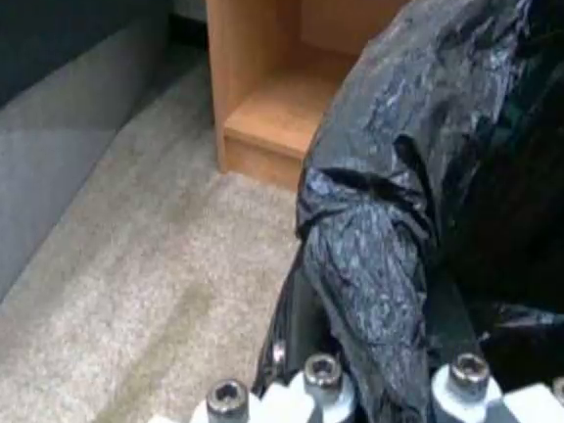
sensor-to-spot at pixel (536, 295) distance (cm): 20.1
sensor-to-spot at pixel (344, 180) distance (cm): 12.0
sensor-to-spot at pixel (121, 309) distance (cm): 61.0
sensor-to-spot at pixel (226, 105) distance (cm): 77.0
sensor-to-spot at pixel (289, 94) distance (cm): 83.8
